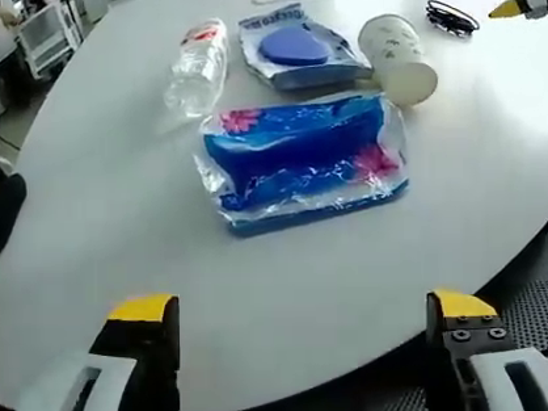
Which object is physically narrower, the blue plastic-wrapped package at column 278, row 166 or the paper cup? The paper cup.
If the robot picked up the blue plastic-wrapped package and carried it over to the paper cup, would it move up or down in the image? Up.
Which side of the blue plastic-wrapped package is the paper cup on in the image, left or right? Right.
